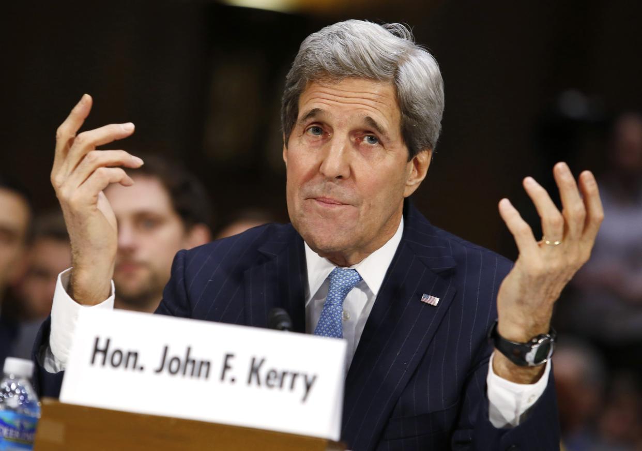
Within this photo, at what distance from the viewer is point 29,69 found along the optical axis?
11836 millimetres

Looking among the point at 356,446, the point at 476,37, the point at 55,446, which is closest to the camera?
the point at 55,446

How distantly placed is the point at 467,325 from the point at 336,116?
0.58m

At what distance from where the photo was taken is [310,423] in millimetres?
2754

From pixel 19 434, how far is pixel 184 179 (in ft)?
15.6

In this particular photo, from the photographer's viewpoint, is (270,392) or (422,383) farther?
(422,383)

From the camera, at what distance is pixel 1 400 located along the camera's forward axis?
3549 mm

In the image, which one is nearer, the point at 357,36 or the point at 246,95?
the point at 357,36

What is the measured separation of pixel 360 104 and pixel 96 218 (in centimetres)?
69

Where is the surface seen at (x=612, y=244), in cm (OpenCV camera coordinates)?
(168, 11, 990)

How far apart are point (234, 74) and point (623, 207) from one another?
3654mm

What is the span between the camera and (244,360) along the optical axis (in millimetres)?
2865

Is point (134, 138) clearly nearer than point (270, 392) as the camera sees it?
No

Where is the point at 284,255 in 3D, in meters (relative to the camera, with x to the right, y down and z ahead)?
(-0.09, 0.08, 4.42)

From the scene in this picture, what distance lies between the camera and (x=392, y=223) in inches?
171

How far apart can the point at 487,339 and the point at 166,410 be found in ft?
3.61

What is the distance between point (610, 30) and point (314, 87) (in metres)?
7.26

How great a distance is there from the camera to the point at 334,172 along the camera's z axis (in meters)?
3.98

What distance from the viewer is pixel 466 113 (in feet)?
37.5

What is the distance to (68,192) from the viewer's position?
3742 mm

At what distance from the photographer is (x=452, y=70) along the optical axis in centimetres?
1145

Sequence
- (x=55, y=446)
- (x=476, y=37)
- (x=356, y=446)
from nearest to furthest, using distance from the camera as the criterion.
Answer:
(x=55, y=446) → (x=356, y=446) → (x=476, y=37)

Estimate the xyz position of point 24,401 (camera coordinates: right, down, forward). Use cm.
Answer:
(-62, 36, 357)
